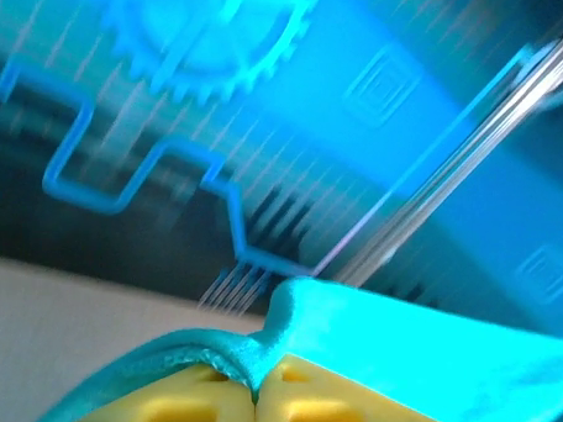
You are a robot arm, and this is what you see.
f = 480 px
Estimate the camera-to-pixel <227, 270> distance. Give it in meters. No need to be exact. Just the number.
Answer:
0.92
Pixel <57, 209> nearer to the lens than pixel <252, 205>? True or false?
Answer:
true
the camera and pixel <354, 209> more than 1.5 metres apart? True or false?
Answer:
false
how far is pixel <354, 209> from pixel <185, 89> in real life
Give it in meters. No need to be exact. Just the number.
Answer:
0.45
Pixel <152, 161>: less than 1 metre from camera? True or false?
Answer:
true
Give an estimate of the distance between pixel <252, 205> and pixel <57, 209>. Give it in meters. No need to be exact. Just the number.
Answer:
0.32
